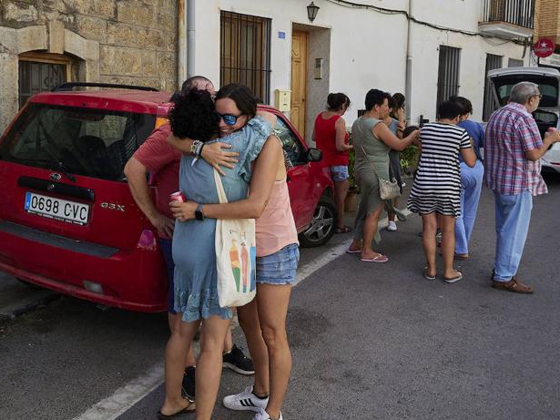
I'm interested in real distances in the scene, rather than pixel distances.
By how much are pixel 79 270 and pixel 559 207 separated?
25.3 ft

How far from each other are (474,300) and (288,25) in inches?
292

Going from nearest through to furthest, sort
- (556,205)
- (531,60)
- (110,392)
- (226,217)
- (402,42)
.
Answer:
(226,217), (110,392), (556,205), (402,42), (531,60)

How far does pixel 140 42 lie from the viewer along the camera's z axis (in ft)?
26.0

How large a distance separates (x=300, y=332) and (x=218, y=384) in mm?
1575

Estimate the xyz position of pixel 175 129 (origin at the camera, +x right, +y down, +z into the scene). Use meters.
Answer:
(-0.44, -0.34, 2.84)

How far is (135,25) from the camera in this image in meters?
7.78

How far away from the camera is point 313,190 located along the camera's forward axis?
629 centimetres

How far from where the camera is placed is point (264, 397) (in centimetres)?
337

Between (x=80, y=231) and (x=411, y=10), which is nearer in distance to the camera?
(x=80, y=231)

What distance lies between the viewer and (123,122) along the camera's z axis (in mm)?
4096

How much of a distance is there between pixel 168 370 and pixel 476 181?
4148 mm

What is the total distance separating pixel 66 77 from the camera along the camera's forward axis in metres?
6.92

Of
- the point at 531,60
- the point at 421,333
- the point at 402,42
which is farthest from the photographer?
the point at 531,60

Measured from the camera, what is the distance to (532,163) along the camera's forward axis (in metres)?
5.33

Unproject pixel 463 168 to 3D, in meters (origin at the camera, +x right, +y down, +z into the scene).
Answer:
(1.81, -0.41, 6.51)

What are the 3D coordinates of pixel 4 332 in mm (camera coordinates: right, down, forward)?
(-1823, 810, 4544)

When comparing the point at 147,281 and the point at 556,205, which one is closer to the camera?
the point at 147,281

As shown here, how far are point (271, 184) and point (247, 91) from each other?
41cm

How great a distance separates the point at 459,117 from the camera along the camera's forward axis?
589 centimetres

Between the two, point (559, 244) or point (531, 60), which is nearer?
point (559, 244)

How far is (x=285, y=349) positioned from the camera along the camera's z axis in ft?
10.2

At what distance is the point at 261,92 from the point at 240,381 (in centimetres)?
796
